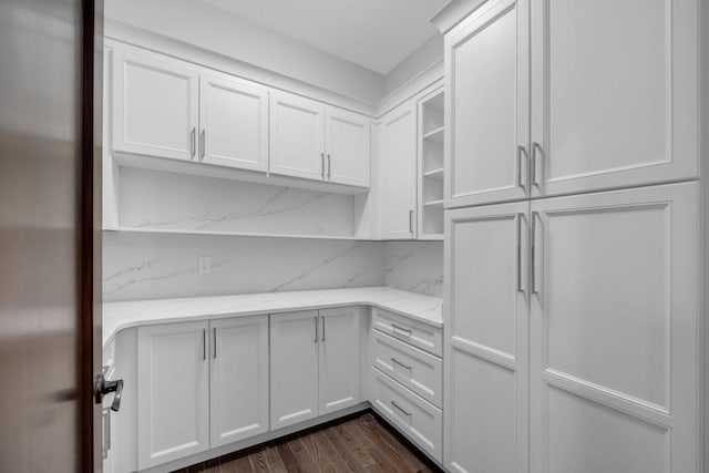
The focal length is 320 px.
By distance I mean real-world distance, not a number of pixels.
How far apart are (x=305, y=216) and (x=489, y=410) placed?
6.23 ft

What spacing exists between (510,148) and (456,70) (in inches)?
21.3

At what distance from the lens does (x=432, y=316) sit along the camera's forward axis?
6.14ft

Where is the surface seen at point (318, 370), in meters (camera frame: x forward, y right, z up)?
(2.17, -0.24, -0.90)

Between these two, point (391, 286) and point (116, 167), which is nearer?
point (116, 167)

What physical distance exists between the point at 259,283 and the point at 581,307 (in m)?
2.07

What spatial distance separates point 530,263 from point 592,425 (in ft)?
1.88

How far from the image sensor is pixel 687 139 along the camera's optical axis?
2.88 ft

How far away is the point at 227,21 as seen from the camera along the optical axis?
2.21m

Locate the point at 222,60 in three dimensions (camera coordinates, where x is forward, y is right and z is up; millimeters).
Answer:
(2045, -840, 1117)

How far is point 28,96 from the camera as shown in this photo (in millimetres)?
412

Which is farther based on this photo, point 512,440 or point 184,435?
point 184,435

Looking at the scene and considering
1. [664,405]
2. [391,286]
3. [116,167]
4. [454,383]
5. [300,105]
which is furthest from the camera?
[391,286]

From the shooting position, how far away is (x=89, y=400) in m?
0.63

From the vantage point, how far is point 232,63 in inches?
81.8

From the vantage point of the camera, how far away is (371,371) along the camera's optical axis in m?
2.32

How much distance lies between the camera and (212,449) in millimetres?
1847

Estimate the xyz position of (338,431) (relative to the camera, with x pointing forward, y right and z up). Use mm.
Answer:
(2180, -109, -1318)

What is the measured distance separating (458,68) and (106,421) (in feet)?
6.30

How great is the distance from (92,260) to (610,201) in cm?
140

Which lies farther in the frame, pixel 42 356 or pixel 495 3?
pixel 495 3

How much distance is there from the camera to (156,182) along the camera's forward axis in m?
2.15

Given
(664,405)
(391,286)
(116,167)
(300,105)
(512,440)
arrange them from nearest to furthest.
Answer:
(664,405), (512,440), (116,167), (300,105), (391,286)
